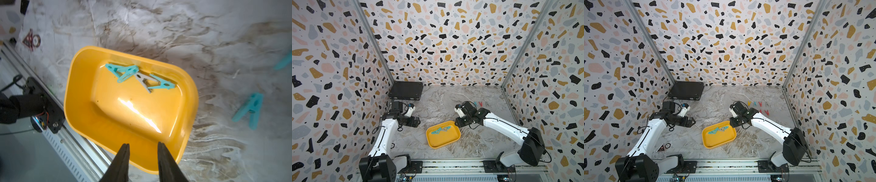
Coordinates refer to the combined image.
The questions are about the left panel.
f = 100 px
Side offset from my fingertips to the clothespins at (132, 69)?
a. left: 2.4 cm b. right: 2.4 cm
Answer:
a
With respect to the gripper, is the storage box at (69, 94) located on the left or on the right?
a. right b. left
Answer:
b
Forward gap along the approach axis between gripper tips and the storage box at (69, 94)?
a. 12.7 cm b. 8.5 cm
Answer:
a
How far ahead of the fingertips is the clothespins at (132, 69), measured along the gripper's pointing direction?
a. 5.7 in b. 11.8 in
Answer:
a
